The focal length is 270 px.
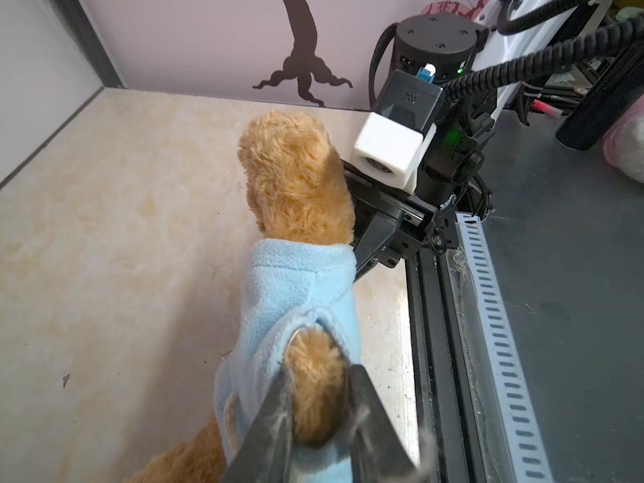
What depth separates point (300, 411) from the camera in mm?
89

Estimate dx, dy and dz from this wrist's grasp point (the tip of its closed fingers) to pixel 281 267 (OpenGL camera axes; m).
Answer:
(-0.019, 0.035, -0.044)

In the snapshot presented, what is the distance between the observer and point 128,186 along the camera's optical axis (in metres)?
0.476

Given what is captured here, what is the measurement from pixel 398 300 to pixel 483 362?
12.0 centimetres

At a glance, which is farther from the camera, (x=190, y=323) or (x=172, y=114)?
(x=172, y=114)

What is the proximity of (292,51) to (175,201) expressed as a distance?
416mm

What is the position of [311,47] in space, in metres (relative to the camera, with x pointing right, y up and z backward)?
(-0.024, 0.411, -0.594)

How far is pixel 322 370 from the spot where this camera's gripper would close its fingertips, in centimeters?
0.5

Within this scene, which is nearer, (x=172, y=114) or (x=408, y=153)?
(x=408, y=153)

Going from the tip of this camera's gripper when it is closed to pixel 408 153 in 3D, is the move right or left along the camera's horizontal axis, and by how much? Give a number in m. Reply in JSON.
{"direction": "right", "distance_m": 0.045}

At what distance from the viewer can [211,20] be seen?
569 mm

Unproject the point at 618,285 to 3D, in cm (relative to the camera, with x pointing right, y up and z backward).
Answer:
(43.7, -6.1, -40.7)

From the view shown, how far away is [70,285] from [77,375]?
12.5 centimetres

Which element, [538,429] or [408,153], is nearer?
[408,153]

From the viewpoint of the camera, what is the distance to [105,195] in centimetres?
46.3

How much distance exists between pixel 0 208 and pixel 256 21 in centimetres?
57.1

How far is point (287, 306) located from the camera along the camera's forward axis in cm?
13.1

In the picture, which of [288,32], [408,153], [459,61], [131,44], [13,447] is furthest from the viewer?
[131,44]

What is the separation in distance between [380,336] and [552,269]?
29.0 centimetres

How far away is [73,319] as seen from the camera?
35.3 centimetres

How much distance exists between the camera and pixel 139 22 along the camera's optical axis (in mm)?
584

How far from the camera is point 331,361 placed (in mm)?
99

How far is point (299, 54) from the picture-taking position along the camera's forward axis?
609 millimetres

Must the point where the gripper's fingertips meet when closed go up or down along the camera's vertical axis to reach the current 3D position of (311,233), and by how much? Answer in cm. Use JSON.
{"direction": "up", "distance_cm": 5.2}

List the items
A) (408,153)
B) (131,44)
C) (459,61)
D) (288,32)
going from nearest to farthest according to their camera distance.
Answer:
1. (408,153)
2. (459,61)
3. (288,32)
4. (131,44)

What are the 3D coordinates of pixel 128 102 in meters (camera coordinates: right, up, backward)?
(-0.451, 0.303, -0.608)

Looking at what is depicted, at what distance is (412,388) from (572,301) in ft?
0.877
